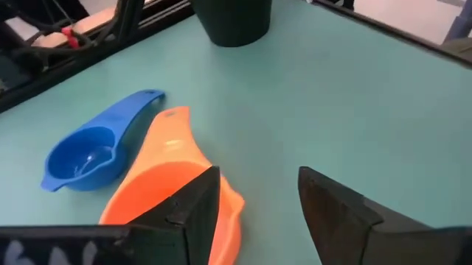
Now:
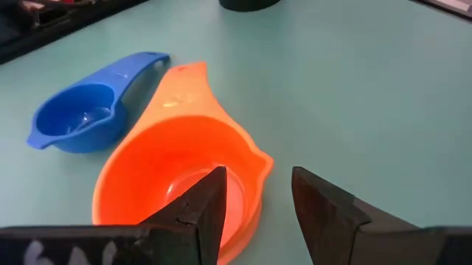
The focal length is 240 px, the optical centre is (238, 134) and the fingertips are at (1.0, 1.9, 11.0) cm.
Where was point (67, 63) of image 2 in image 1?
[73, 103]
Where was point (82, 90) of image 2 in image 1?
[86, 133]
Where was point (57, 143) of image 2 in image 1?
[67, 185]
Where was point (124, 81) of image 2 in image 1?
[124, 122]
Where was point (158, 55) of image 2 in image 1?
[155, 93]
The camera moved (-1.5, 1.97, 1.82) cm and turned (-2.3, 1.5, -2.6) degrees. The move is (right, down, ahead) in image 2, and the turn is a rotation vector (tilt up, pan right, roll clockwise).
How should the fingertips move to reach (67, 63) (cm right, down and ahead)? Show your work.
Match in image 1: (73, 103)
Lens distortion: small
Without the rotation = (73, 103) rotated by (2.3, -1.5, 2.6) degrees = (64, 85)
Parallax in y = 85 - 63 = 22 px
Pixels from centre = 85 - 134 = -49 px
Depth = (focal length * move down - pixels from centre * move ahead) / parallax = (240 * 1.97 - (-49) * 1.82) / 22 = (472.8 - (-89.18)) / 22 = 561.98 / 22 = 25.5 cm
Right of the camera ~ -18.4 cm
Down from the camera ~ -7.7 cm
Offset = (right, down, depth) - fingertips = (-18.4, -7.7, 25.5) - (1.0, 1.9, 11.0) = (-19.4, -9.6, 14.5) cm
Between the fingers? no
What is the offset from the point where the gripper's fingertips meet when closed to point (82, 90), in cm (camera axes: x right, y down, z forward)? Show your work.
Match in image 1: (86, 133)
Lens distortion: small
Without the rotation = (86, 133) rotated by (2.3, -1.5, 2.6) degrees = (77, 116)
Parallax in y = 116 - 90 = 26 px
Pixels from centre = 116 - 134 = -18 px
Depth = (focal length * move down - pixels from centre * move ahead) / parallax = (240 * 1.97 - (-18) * 1.82) / 26 = (472.8 - (-32.76)) / 26 = 505.56 / 26 = 19.4 cm
Right of the camera ~ -12.7 cm
Down from the camera ~ -3.7 cm
Offset = (right, down, depth) - fingertips = (-12.7, -3.7, 19.4) - (1.0, 1.9, 11.0) = (-13.7, -5.6, 8.4) cm
Between the fingers? no
